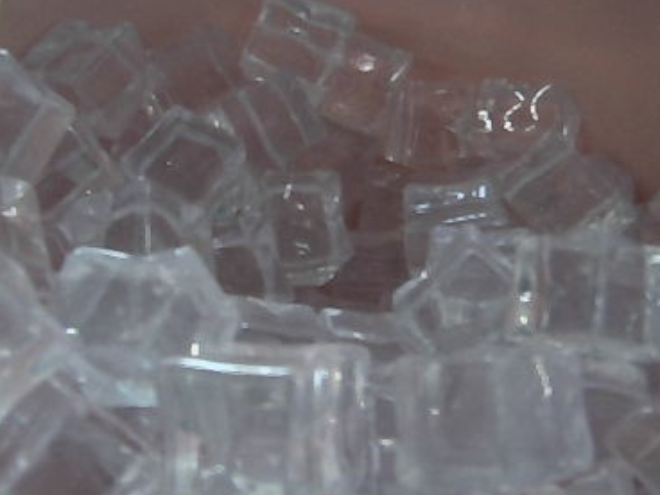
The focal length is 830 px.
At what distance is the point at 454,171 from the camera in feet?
0.757

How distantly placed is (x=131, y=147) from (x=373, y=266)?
69 millimetres

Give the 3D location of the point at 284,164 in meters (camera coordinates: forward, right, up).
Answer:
(0.220, -0.012, 0.022)

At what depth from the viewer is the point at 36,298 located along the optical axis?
135 millimetres

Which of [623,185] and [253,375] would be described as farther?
[623,185]

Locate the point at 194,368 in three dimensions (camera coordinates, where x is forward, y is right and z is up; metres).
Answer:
(0.125, -0.020, -0.018)

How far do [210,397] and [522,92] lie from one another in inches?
5.78

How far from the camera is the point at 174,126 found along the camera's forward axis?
0.661ft

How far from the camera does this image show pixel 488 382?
0.131 meters

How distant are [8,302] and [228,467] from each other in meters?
0.040

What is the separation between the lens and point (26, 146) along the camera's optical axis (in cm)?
16.7

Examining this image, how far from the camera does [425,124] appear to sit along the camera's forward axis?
23.1 cm

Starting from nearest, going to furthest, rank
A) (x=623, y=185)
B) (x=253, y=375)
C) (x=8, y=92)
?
(x=253, y=375), (x=8, y=92), (x=623, y=185)

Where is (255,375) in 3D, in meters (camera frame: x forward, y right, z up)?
(0.126, -0.011, -0.019)

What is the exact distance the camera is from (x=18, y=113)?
0.539ft

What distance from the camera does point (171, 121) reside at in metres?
0.202

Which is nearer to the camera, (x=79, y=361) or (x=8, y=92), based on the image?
(x=79, y=361)

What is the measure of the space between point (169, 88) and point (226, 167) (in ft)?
0.101

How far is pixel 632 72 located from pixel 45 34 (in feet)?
0.495

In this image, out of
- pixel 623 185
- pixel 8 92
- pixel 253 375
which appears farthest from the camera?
pixel 623 185

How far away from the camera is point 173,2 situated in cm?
22.1

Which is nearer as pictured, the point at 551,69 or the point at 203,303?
the point at 203,303

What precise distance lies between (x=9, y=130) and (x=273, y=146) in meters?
0.074
